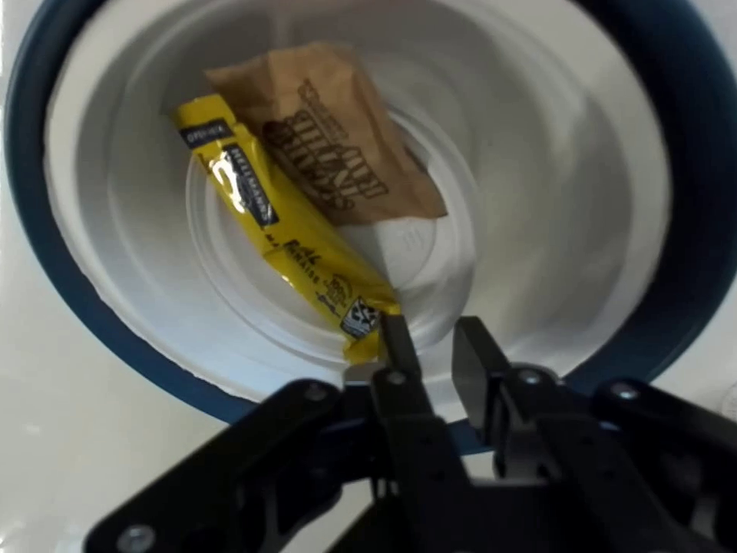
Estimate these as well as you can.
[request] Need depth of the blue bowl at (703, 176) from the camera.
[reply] Approximately 13.2 cm.
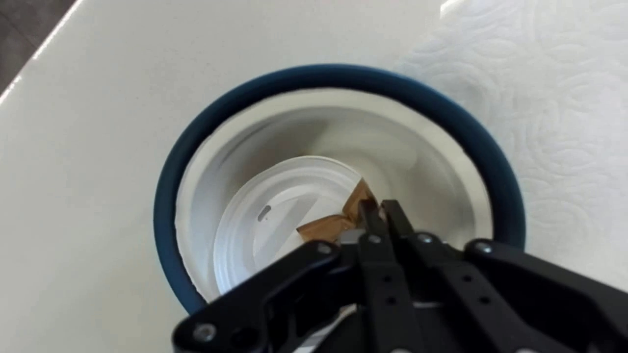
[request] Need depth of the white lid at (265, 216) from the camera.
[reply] Approximately 19.5 cm.
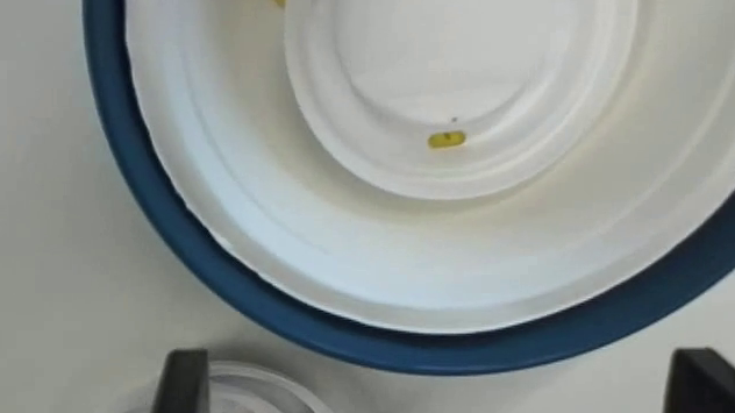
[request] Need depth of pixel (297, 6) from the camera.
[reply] Approximately 22.2 cm.
